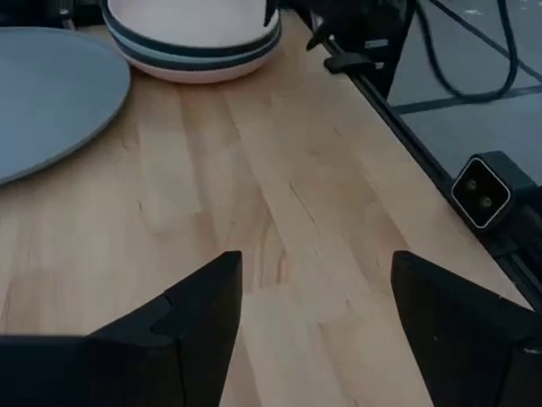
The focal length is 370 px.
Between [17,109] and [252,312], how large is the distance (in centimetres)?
31.6

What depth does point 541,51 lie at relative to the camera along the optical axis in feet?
7.597

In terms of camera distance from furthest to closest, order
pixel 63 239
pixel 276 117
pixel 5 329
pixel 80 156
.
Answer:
pixel 276 117, pixel 80 156, pixel 63 239, pixel 5 329

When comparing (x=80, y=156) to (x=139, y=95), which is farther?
(x=139, y=95)

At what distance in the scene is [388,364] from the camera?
0.220 metres

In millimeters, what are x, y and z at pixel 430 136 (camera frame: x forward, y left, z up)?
(1701, -762, 320)

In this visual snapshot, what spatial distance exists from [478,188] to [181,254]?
228 millimetres

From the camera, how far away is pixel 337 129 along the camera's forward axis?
1.214ft

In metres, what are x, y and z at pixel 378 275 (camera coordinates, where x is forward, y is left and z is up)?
(0.260, -0.078, -0.052)

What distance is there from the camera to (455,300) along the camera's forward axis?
72 millimetres

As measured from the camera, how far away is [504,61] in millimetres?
2212

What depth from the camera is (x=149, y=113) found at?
0.381 m

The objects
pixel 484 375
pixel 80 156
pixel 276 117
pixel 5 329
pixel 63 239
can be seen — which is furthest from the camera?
pixel 276 117

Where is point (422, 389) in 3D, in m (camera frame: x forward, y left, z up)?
(0.211, -0.091, -0.111)

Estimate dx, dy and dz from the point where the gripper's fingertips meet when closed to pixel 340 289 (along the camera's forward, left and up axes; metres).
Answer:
(0.144, -0.032, -0.040)

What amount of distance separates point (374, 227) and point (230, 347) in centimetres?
21.8

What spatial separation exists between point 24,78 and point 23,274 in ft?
0.829

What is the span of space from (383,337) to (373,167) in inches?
6.24

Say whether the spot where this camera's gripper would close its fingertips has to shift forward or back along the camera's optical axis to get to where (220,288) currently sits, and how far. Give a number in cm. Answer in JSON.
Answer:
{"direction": "back", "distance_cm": 2.8}

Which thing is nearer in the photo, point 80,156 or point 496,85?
point 80,156

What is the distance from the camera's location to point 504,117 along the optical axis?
182.6 cm

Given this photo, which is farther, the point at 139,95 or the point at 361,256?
the point at 139,95

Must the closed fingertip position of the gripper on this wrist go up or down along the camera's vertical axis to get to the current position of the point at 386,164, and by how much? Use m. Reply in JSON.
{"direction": "up", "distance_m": 0.057}

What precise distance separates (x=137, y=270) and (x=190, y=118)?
6.96 inches

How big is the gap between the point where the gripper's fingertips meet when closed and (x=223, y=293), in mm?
38

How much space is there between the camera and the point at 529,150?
165.0 cm

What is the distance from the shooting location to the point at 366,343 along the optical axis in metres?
0.229
